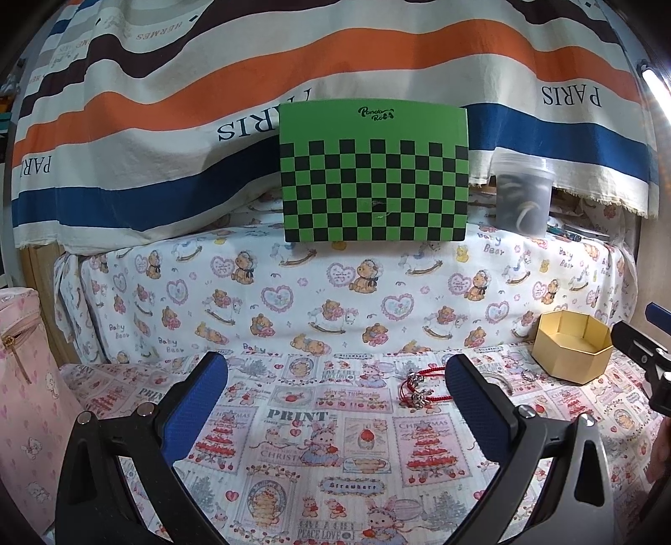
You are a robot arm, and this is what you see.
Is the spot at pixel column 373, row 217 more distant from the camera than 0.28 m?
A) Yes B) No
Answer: B
